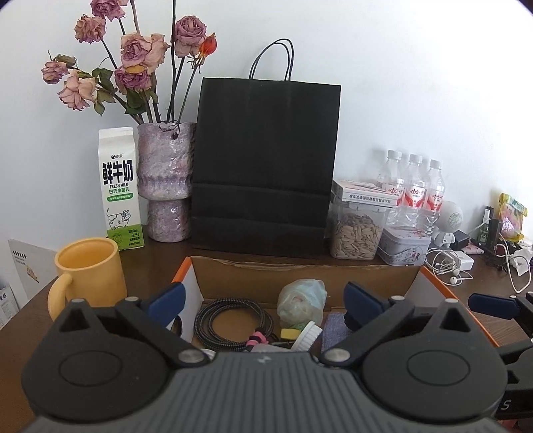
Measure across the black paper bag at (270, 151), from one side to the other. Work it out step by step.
Physical size ≈ 24.5 cm
Edge pixels: (195, 144), (334, 158)
Apparent size = √((334 − 195)² + (158 − 144)²) = 140 px
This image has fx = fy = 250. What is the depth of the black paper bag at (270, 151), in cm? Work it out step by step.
Depth = focal length × physical size ÷ apparent size = 250 × 24.5 ÷ 140 = 43.8 cm
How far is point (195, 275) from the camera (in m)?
0.297
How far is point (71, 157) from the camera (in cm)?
52.5
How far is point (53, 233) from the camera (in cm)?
60.9
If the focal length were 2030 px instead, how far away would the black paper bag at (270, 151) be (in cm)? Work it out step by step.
Depth = focal length × physical size ÷ apparent size = 2030 × 24.5 ÷ 140 = 355.2 cm
